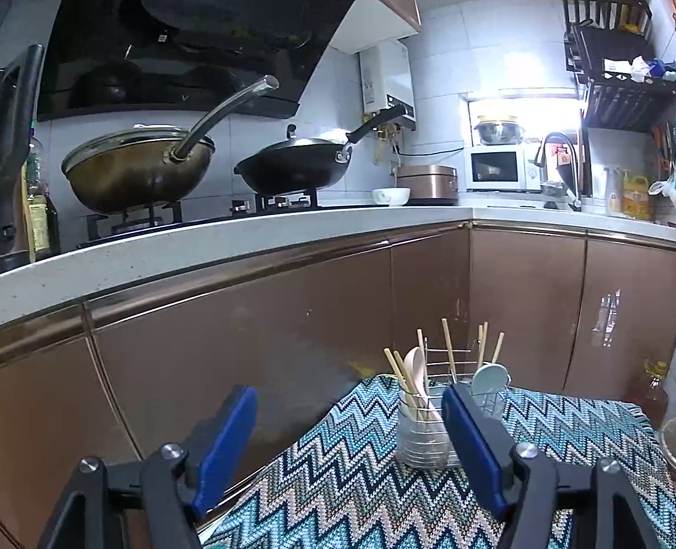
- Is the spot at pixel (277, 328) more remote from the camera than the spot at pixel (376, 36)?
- No.
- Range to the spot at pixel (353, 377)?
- Roughly 59.9 cm.
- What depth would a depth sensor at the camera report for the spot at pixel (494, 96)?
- Roughly 138.5 cm.
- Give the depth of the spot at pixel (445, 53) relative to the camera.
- Roughly 147.1 cm.
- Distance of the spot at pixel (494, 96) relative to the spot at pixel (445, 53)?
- Roughly 41.3 cm.
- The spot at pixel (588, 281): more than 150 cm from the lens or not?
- No.
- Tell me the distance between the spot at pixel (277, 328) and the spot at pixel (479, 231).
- Roughly 93.3 cm.
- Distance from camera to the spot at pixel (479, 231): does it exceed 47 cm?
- Yes.
